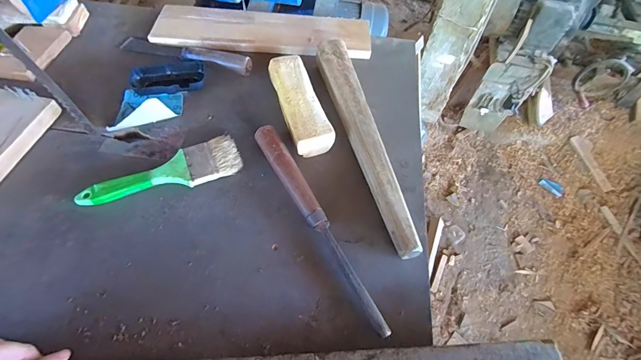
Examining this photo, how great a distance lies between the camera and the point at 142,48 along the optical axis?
1.833ft

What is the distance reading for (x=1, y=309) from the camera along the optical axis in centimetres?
32.7

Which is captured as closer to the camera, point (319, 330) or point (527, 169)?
point (319, 330)

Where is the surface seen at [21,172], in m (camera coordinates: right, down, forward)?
(-0.386, -0.009, 0.414)

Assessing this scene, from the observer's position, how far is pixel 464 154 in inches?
55.25

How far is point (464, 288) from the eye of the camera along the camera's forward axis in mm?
1111

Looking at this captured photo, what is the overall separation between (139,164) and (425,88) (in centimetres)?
105.2

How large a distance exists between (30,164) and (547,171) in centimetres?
168.1

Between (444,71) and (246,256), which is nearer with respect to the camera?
(246,256)

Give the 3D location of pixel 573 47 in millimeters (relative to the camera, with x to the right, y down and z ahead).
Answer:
(1110, -583, 1403)

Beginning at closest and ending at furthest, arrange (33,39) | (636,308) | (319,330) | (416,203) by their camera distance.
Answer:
(319,330) < (416,203) < (33,39) < (636,308)

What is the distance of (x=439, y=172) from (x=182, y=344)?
123.2cm

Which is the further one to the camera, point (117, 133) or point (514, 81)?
point (514, 81)

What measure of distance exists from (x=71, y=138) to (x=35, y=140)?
1.70 inches

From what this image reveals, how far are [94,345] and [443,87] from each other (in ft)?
3.947

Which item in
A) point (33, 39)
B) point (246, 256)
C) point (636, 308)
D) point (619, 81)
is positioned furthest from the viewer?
point (619, 81)

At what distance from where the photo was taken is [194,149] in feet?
1.430

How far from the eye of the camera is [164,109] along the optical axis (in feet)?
1.524

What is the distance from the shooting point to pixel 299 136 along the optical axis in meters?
0.430

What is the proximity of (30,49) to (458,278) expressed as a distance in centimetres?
125.8

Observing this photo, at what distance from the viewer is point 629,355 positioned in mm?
1006

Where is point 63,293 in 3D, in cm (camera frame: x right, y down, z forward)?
(-27.2, 12.0, 33.9)

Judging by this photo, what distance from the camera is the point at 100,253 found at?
364mm
